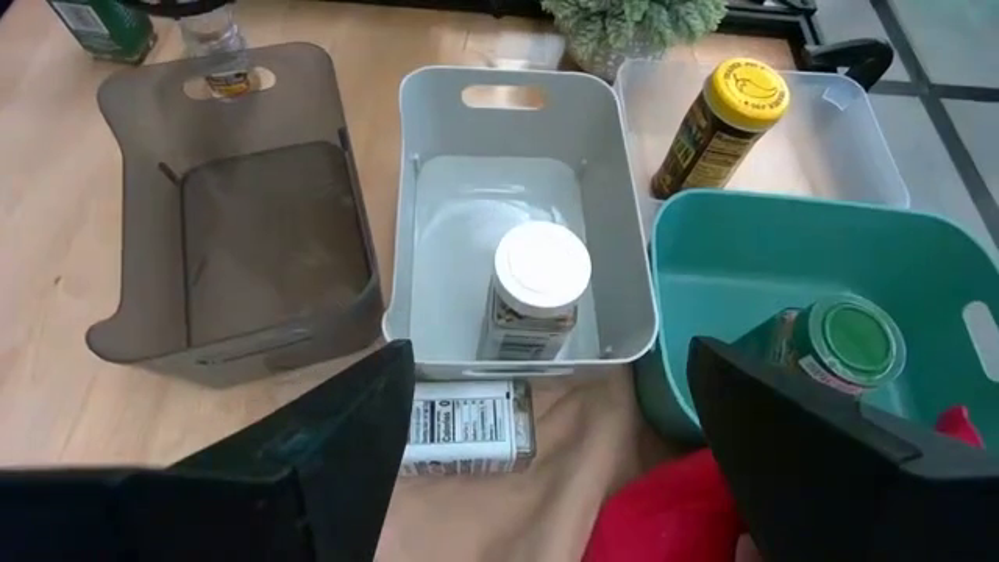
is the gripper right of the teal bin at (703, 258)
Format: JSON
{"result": false}
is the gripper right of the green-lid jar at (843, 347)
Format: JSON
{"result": false}
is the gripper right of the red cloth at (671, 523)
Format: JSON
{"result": false}
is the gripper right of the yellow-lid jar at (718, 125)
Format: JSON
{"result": false}
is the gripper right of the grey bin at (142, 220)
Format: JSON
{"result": true}
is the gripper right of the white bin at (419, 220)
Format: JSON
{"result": true}
